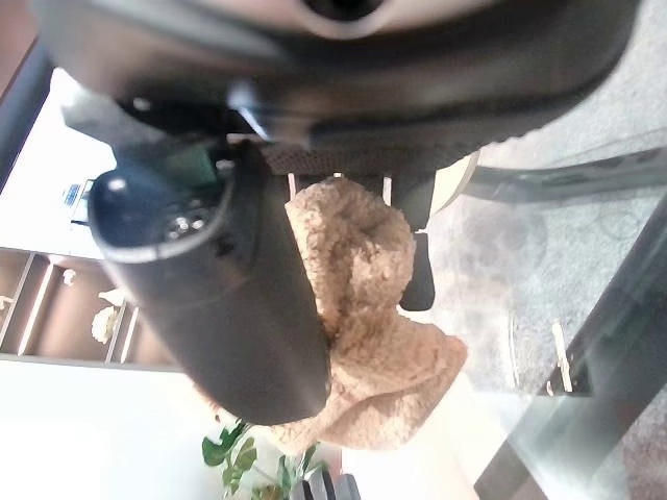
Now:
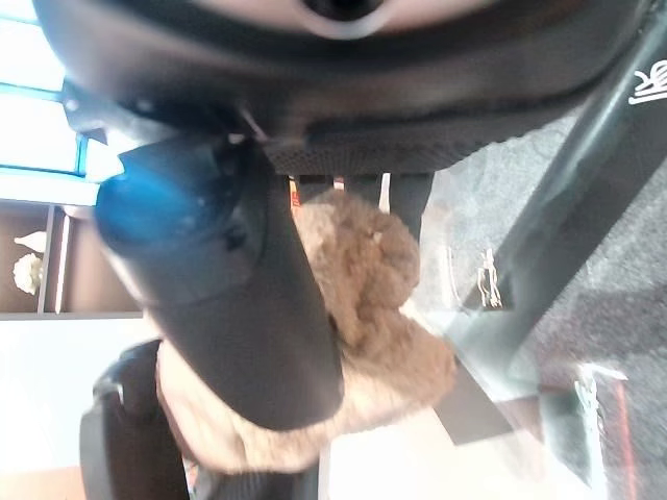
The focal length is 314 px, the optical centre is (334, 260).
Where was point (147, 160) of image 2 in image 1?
moved
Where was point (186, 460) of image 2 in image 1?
out of view
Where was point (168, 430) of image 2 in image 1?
out of view
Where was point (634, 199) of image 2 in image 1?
out of view
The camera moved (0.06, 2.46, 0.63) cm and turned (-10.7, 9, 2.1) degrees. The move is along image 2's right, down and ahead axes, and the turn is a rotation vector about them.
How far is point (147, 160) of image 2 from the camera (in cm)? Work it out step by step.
Same point in image 1: it moved, so can't triangulate
Depth: about 5.7 cm
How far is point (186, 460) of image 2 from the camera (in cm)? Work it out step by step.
Same point in image 1: out of view, so can't triangulate
Depth: about 14.6 cm
